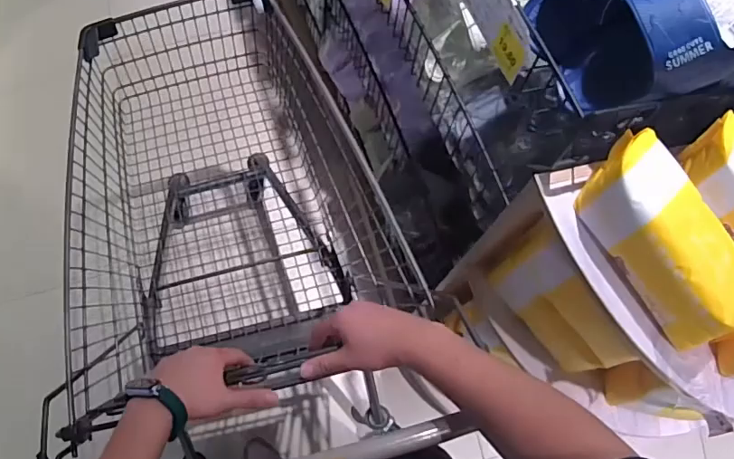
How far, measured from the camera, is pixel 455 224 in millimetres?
1145

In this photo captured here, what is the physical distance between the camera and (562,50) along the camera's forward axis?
585 millimetres

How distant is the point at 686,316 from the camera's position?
1.631ft

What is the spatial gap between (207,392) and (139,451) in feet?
0.32

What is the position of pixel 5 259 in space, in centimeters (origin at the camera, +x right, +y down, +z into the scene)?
(-113.9, 7.1, 149.7)

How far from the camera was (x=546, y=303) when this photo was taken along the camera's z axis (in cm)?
72.7

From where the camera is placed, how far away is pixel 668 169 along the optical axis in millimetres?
502

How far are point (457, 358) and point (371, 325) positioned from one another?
0.11 meters

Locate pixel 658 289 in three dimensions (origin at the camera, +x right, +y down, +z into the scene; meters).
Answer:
(0.303, 0.052, 0.515)

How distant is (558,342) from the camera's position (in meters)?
0.77

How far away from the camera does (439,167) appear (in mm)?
1164

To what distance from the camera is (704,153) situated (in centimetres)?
56.9

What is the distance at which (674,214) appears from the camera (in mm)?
494

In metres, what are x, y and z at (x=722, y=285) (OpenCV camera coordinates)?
(0.357, 0.043, 0.470)
